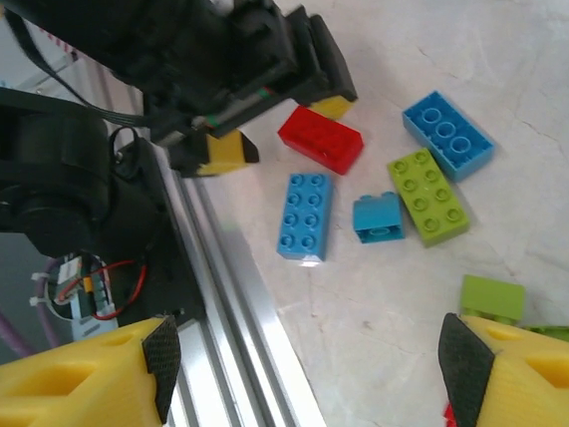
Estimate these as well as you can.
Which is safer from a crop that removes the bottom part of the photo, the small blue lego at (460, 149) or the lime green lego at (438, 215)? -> the small blue lego
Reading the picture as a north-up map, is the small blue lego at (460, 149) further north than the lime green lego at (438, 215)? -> yes
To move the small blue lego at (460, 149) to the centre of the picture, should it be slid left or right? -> left
